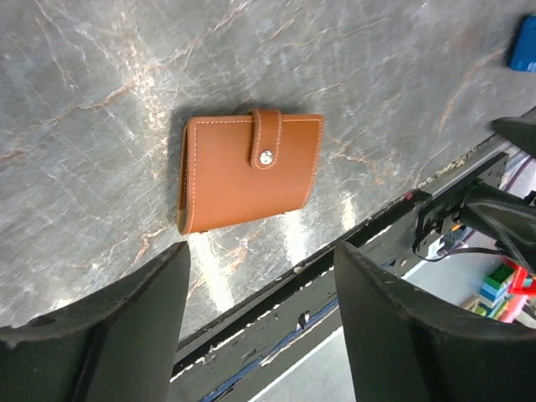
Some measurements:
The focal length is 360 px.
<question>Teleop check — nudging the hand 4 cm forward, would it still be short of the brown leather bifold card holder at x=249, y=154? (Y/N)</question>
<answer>Y</answer>
